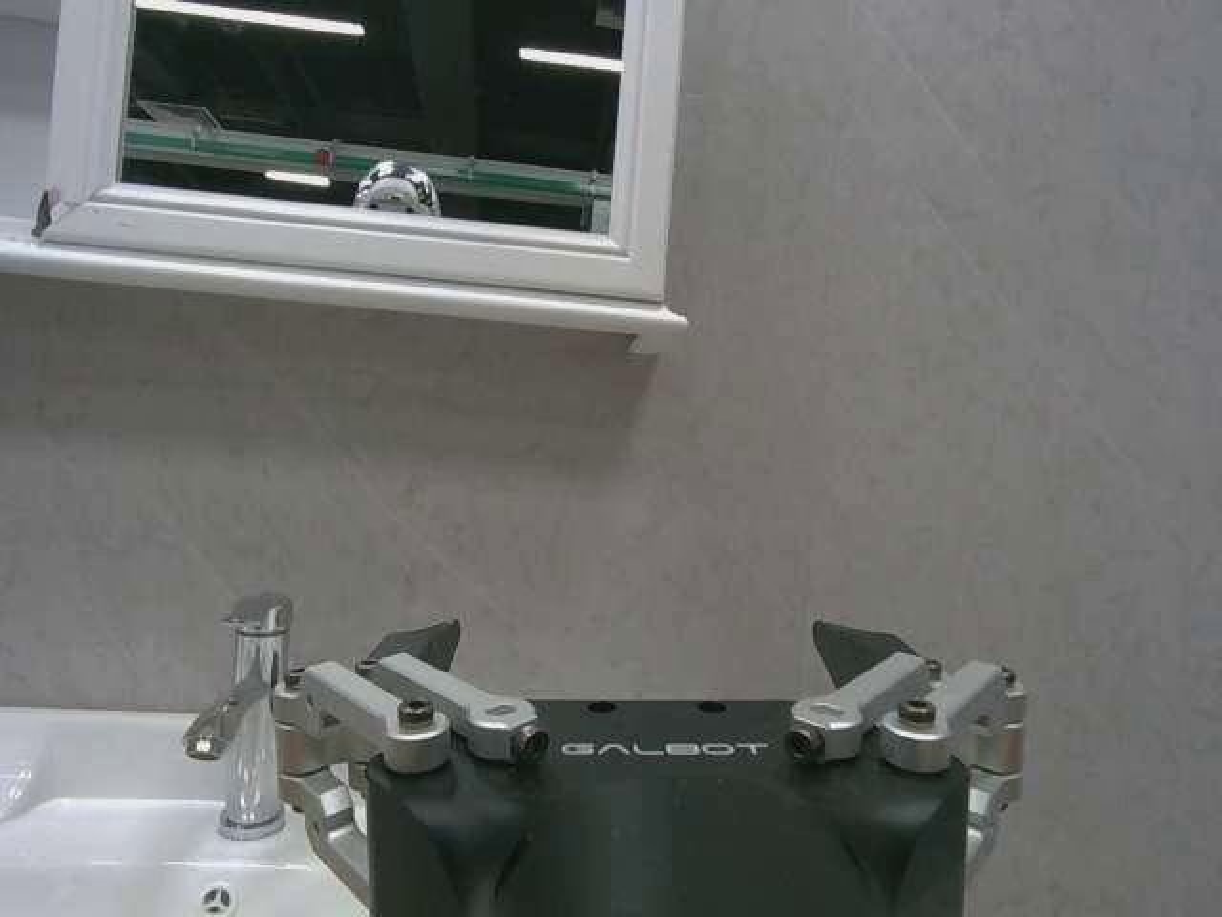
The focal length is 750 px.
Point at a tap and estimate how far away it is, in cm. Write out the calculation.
Position in the image: (252, 801)
Edge pixels: (231, 837), (240, 600)
Size in pixels = sqrt((240 - 231)^2 + (837 - 600)^2) = 237 px
True size ≈ 18.7 cm
Depth = focal length * true size / size in pixels = 750 * 18.7 / 237 = 59.2 cm
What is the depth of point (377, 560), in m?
0.670
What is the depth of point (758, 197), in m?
0.704
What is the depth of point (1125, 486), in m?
0.735
